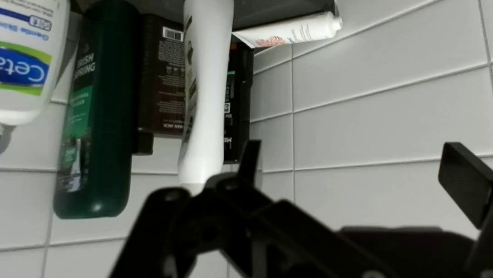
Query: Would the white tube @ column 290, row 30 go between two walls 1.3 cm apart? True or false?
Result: False
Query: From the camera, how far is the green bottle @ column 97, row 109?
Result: Approximately 32.1 cm
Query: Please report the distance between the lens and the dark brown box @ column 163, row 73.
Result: Approximately 38.4 cm
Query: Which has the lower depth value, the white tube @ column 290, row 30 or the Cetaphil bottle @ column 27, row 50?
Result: The Cetaphil bottle
